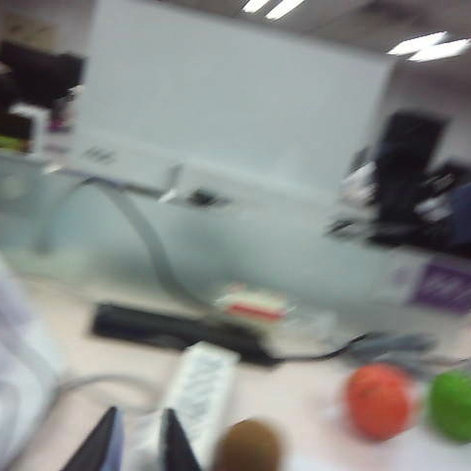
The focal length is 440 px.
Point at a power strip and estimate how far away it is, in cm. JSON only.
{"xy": [201, 382], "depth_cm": 46.6}
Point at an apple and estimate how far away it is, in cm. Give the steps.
Location: (457, 406)
Edges: (458, 366), (458, 443)
Span in the image = 443 − 366 = 77 px
Real span ≈ 9.2 cm
Distance from the camera = focal length × real span ÷ span in the image = 440 × 9.2 ÷ 77 = 52.6 cm
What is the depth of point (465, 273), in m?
0.742
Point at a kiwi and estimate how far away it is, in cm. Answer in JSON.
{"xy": [248, 445], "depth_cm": 37.5}
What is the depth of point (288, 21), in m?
4.682
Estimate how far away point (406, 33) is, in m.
4.625
